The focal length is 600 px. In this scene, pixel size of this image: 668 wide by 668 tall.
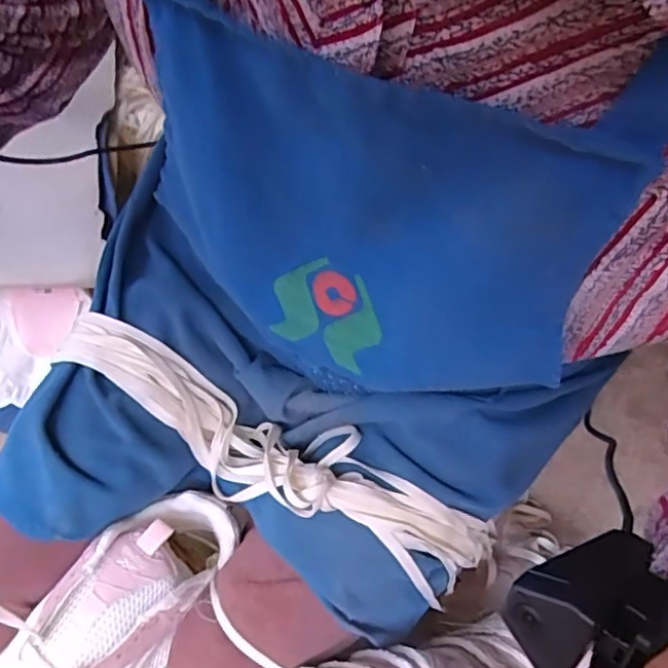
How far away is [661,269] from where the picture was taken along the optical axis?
0.23 meters

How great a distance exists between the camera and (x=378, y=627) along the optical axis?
430 mm

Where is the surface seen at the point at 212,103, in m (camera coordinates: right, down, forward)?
(-0.053, -0.100, 0.263)

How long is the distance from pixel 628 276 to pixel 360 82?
130 mm

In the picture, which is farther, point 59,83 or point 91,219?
point 91,219

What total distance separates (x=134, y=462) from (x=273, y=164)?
26.7 centimetres

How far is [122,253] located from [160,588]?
0.25 metres

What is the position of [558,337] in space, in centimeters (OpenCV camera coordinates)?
(10.7, 0.2, 28.7)

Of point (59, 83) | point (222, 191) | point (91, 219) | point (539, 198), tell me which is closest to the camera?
point (539, 198)

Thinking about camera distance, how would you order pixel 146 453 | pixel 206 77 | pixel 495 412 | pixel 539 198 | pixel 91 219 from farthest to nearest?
1. pixel 91 219
2. pixel 146 453
3. pixel 495 412
4. pixel 206 77
5. pixel 539 198

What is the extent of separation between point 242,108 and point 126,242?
0.24m

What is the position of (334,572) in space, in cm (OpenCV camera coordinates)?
(0.0, 15.9, 40.1)

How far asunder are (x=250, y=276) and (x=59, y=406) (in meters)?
0.20

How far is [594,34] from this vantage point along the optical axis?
18.2 cm

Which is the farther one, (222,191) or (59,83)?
(59,83)

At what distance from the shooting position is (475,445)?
1.337 ft

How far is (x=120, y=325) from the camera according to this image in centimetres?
45.4

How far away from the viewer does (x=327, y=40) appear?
0.21 m

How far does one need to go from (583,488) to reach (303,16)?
2.540 feet

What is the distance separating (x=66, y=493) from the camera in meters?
0.42

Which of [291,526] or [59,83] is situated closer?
[59,83]

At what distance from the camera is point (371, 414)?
1.383ft

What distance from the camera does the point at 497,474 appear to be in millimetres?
418
